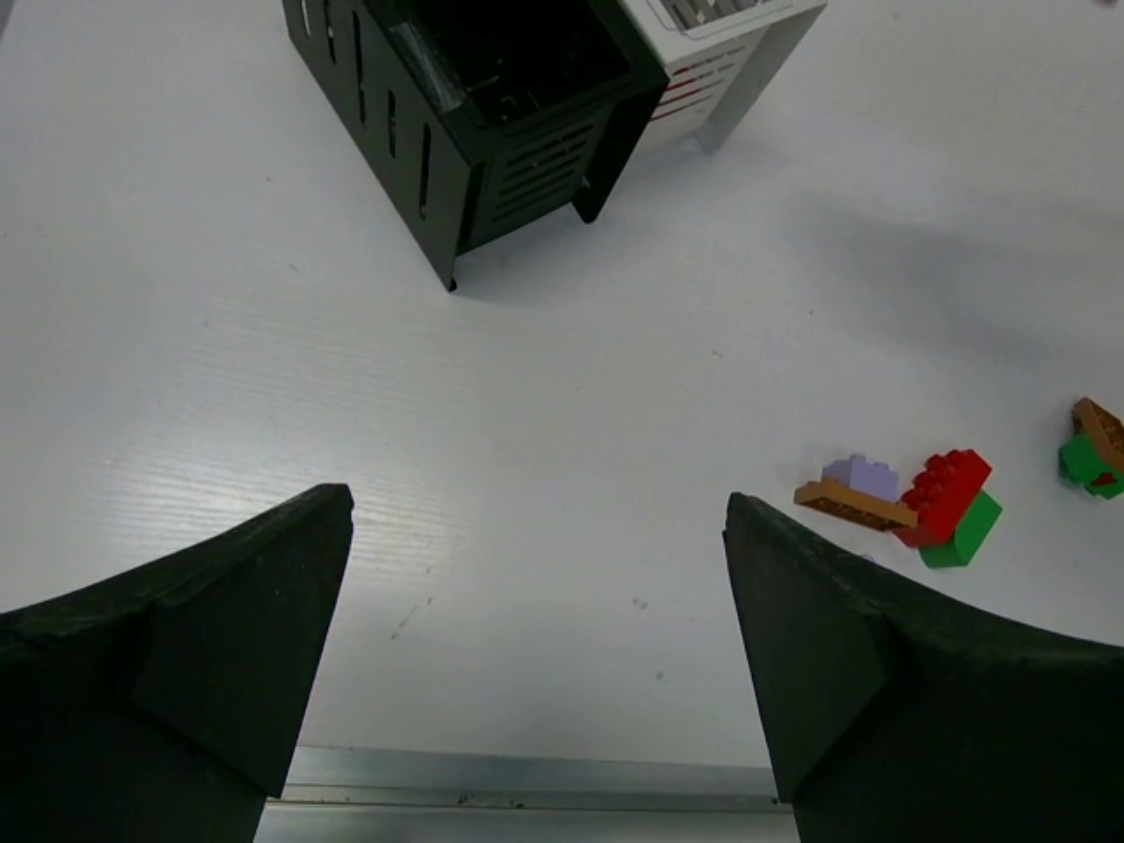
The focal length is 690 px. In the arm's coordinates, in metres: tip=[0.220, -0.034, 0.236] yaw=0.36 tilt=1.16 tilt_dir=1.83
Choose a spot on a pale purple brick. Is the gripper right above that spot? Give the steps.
Pale purple brick: at (871, 478)
Spot straight below the gripper: (447, 567)
Gap right in the picture: about 0.240 m
Gap up in the picture: about 0.056 m
Picture right, in the arm's axes = (cos(yaw), sin(yaw)) = (cos(0.36), sin(0.36)) = (0.936, 0.352)
Picture up, in the arm's axes = (-sin(yaw), cos(yaw)) = (-0.352, 0.936)
Move = gap right * picture right + gap up * picture up = 0.240 * (0.936, 0.352) + 0.056 * (-0.352, 0.936) = (0.205, 0.137) m
New position = tip + move = (0.220, -0.034) + (0.205, 0.137) = (0.425, 0.103) m
Distance to move = sqrt(0.205^2 + 0.137^2) = 0.247 m
Lined up (within 0.02 m)? 0.247 >= 0.02, so no
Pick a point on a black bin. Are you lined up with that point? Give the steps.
Black bin: at (517, 150)
Spot straight below the gripper: (447, 567)
Gap right in the picture: about 0.010 m
Gap up in the picture: about 0.168 m
Picture right, in the arm's axes = (cos(yaw), sin(yaw)) = (cos(0.36), sin(0.36)) = (0.936, 0.352)
Picture up, in the arm's axes = (-sin(yaw), cos(yaw)) = (-0.352, 0.936)
Move = gap right * picture right + gap up * picture up = 0.010 * (0.936, 0.352) + 0.168 * (-0.352, 0.936) = (-0.050, 0.161) m
New position = tip + move = (0.220, -0.034) + (-0.050, 0.161) = (0.170, 0.127) m
Distance to move = sqrt((-0.050)^2 + 0.161^2) = 0.169 m
Lined up (within 0.02 m)? 0.169 >= 0.02, so no
